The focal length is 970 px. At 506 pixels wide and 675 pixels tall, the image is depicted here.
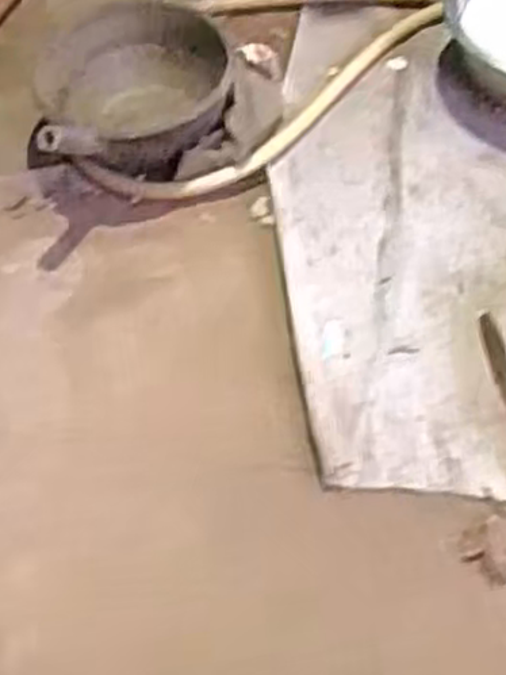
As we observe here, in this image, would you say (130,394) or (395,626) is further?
(130,394)

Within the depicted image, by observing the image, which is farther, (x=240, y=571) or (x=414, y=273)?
(x=414, y=273)

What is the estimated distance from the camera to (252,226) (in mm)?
1053

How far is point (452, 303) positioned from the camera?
0.984 meters

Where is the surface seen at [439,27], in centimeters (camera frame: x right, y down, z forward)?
(22.9, -38.2, 115.2)

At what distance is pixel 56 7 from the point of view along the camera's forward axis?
1225 mm

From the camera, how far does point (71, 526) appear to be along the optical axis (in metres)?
0.924

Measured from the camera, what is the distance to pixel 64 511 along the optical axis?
93.3 cm

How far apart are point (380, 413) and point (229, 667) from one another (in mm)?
259

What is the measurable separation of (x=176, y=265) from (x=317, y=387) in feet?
0.684

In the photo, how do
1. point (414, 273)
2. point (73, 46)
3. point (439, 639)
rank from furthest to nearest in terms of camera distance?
point (73, 46) → point (414, 273) → point (439, 639)

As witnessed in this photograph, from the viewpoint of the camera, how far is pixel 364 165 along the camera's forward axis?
1.081m

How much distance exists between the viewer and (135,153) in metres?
1.036

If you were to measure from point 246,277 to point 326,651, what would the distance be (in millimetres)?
376

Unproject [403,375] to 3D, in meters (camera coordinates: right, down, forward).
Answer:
(0.148, 0.036, 0.955)

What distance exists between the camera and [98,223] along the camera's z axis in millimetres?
1080

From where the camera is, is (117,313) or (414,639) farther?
(117,313)

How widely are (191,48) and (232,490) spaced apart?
1.758 feet

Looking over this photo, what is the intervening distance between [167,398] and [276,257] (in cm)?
18.6

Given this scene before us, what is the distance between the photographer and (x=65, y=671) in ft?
2.792

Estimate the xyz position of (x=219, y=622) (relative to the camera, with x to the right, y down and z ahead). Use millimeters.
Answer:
(-25, 236, 862)

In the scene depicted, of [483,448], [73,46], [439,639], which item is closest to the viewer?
[439,639]

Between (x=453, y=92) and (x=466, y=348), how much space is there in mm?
344
